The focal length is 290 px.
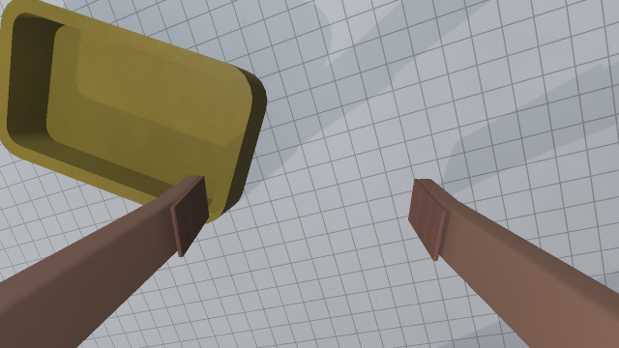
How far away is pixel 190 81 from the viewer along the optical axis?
150mm

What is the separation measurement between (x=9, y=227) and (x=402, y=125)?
0.833ft

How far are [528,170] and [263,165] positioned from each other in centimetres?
13.0

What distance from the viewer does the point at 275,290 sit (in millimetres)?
171

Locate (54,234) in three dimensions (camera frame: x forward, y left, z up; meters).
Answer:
(0.187, 0.163, -0.039)

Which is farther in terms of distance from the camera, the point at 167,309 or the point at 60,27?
the point at 167,309

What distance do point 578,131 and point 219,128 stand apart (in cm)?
17.0

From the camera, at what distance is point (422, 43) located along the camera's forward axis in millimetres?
134

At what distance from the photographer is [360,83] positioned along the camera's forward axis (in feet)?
0.464

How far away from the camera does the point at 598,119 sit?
13.0 cm

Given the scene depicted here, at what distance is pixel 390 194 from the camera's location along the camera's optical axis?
0.150m

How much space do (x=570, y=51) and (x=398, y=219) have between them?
0.343ft

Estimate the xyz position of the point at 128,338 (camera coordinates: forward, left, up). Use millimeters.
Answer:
(195, 121, -110)

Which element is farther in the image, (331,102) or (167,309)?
(167,309)

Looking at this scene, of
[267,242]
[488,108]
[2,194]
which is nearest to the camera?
[488,108]

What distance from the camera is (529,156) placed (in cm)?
13.7

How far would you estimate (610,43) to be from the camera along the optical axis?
0.405ft

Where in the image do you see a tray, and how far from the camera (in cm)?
[124, 106], 15.9 cm
